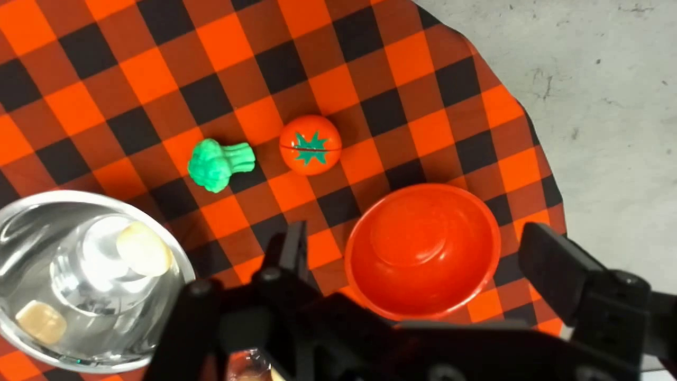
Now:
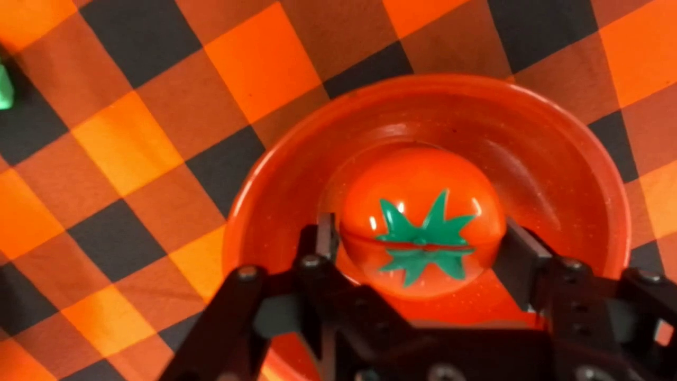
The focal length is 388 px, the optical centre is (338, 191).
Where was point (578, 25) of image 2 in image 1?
[490, 159]
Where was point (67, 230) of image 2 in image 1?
[251, 226]
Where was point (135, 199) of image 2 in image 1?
[288, 213]
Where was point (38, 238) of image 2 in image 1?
[235, 228]
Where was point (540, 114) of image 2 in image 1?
[471, 200]
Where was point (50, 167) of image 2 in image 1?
[253, 195]
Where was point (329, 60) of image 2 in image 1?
[390, 162]
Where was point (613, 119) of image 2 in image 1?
[503, 197]
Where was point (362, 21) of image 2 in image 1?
[406, 149]
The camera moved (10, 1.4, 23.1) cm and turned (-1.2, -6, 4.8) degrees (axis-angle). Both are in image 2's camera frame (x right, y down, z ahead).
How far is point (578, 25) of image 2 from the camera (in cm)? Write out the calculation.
Match in image 1: (490, 159)
Lens distortion: small
Without the rotation = (490, 159) rotated by (1.2, 6, -4.8) degrees = (536, 134)
Disparity in y = 134 - 25 = 109 px
Pixels from centre = 134 - 191 = -57 px
Depth = (focal length · move down - pixels from centre · move ahead) / disparity = (388 · 1.4 - (-57) · 23.1) / 109 = (543.2 - (-1316.7)) / 109 = 1859.9 / 109 = 17.1 cm
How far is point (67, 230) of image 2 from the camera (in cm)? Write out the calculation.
Match in image 1: (251, 226)
Lens distortion: small
Without the rotation = (251, 226) rotated by (1.2, 6, -4.8) degrees = (296, 223)
Disparity in x = 296 - 67 = 229 px
Pixels from centre = 296 - 338 = -42 px
Depth = (focal length · move right - pixels from centre · move ahead) / disparity = (388 · 10 - (-42) · 23.1) / 229 = (3880 - (-970.2)) / 229 = 4850.2 / 229 = 21.2 cm
